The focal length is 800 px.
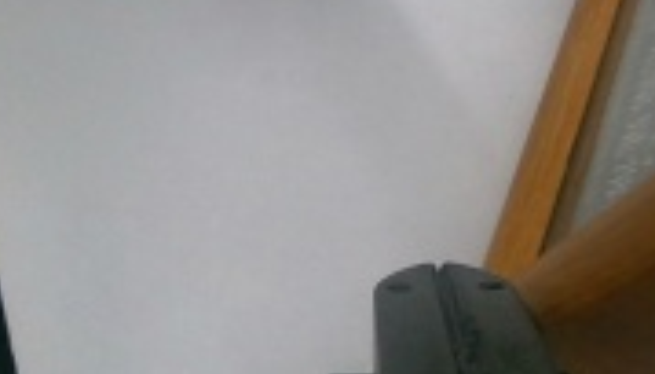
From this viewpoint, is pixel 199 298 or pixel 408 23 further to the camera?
pixel 408 23

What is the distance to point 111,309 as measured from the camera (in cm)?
14.8

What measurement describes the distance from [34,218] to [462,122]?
8.7 centimetres

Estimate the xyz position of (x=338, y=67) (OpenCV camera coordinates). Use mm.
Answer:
(3, -25, 170)

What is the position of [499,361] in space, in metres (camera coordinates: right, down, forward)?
(0.017, 0.017, 0.077)

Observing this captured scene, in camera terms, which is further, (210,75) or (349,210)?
(210,75)

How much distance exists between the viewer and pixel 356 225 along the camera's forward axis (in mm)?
149

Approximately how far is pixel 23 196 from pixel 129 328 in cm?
4.1

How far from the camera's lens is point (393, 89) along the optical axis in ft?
0.539

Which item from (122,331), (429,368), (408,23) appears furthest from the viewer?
(408,23)

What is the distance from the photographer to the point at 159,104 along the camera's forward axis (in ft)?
0.569

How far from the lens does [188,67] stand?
17.8cm

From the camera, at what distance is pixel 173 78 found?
6.95 inches

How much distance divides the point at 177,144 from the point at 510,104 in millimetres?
68

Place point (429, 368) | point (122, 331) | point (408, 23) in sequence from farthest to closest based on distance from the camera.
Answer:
point (408, 23) > point (122, 331) > point (429, 368)

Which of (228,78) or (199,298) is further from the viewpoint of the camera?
(228,78)

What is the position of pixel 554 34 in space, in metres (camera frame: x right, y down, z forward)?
(0.047, -0.031, 0.165)

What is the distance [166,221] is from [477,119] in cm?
6.4

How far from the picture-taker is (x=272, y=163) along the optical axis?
16.0 centimetres

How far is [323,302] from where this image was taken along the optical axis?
0.141 metres

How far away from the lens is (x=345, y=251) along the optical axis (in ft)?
0.479

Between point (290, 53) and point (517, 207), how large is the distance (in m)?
0.066
